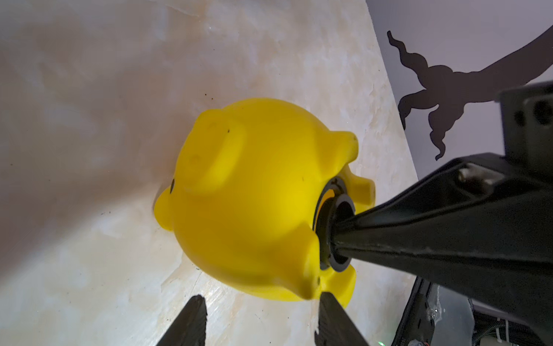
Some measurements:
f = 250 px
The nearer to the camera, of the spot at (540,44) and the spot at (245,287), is the spot at (245,287).
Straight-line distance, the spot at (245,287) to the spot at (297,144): 6.3 centimeters.
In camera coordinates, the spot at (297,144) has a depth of 11.1 centimeters.
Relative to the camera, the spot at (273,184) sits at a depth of 10.3 centimeters.
